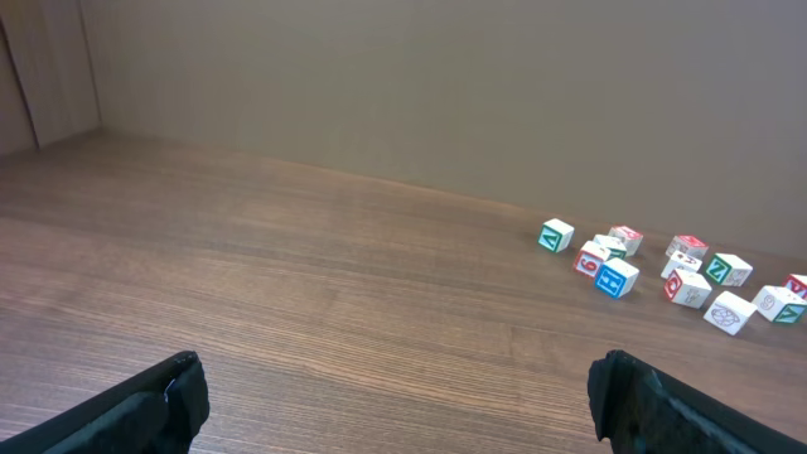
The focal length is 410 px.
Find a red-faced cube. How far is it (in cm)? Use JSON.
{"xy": [593, 256], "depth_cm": 47.2}
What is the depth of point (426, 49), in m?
0.54
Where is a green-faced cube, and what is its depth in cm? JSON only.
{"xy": [729, 270], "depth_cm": 50.2}
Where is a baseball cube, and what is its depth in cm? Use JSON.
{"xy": [556, 232], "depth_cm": 50.7}
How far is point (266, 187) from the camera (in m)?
0.55
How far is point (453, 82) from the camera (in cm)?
55.7
